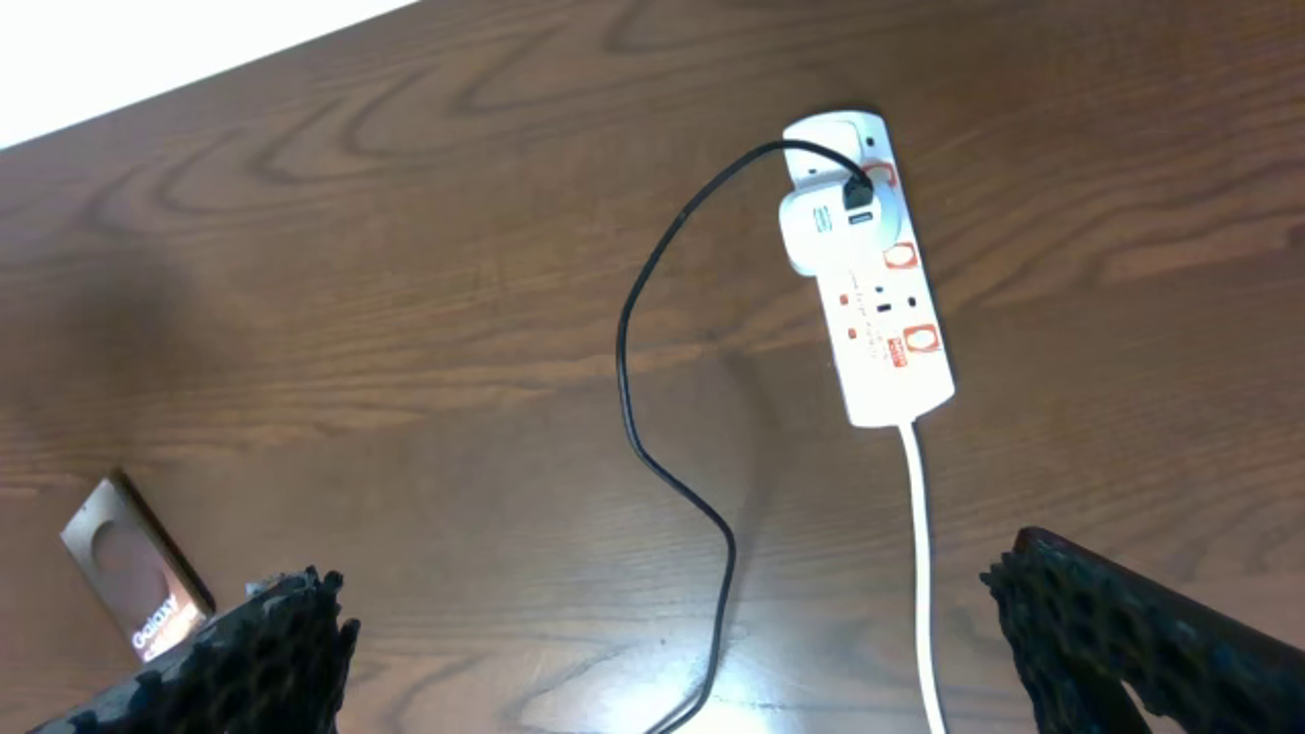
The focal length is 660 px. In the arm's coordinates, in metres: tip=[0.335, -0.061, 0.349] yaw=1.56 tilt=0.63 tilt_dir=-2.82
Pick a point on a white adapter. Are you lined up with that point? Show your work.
White adapter: pixel (849, 233)
Spot straight below the gripper: (773, 502)
Offset right in the image ≈ 0.051 m
Offset up in the image ≈ 0.160 m
Image right, in the arm's axes = (cos(yaw), sin(yaw)) = (cos(1.56), sin(1.56)) = (0.011, 1.000)
Image up, in the arm's axes = (-sin(yaw), cos(yaw)) = (-1.000, 0.011)
Move = offset right × image right + offset up × image up = 0.051 × (0.011, 1.000) + 0.160 × (-1.000, 0.011) = (-0.159, 0.053) m
Target = tip + move = (0.335, -0.061) + (-0.159, 0.053) = (0.176, -0.008) m
Length of the move = √((-0.159)² + 0.053²) = 0.168 m
Lined up (within 0.02 m)? 0.168 ≥ 0.02, so no
